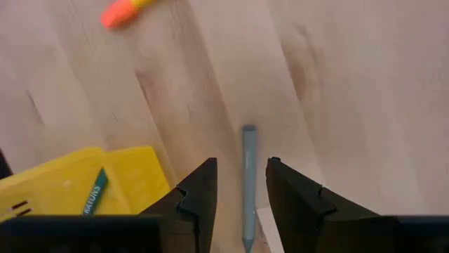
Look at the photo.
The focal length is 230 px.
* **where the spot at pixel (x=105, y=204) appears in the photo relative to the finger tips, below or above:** Below.
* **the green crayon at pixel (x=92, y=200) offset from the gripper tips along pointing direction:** 4.6cm.
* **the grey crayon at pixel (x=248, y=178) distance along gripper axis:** 3.0cm.
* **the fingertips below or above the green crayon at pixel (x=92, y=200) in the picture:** Above.
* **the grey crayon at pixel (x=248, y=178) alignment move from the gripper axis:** Right: 0.6cm; down: 2.6cm.
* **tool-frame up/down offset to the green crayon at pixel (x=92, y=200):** Down: 5.7cm.
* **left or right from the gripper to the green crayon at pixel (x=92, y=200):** Left.
